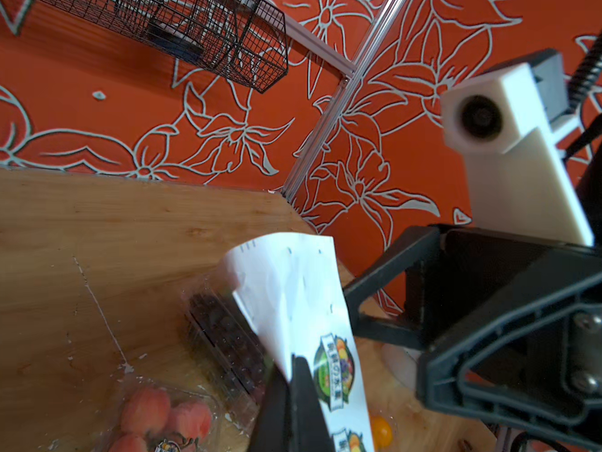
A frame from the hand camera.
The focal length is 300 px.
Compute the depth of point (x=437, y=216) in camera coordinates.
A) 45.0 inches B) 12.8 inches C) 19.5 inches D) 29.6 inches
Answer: D) 29.6 inches
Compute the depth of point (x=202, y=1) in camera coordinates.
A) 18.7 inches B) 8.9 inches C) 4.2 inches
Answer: A) 18.7 inches
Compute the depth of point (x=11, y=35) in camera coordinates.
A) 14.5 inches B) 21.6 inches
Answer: A) 14.5 inches
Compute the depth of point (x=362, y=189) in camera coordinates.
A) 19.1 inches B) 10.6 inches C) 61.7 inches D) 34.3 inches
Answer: D) 34.3 inches
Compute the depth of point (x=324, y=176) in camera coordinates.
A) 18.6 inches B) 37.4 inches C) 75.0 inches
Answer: B) 37.4 inches
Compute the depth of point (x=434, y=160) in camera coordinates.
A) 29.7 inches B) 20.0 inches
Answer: A) 29.7 inches
